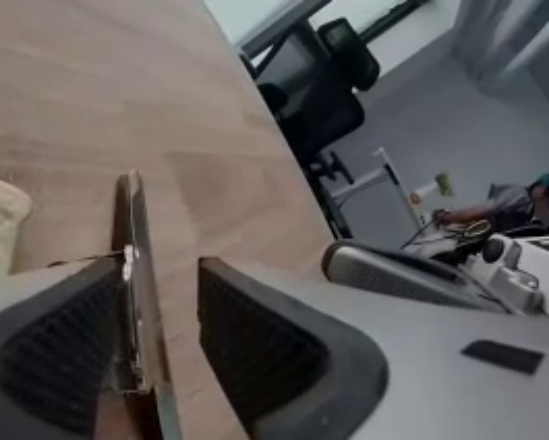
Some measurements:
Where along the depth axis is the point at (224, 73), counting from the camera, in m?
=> 0.456 metres
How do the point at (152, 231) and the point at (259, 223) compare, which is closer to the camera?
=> the point at (152, 231)
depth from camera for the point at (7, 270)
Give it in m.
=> 0.089 metres
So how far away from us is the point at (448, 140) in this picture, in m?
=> 3.057 metres
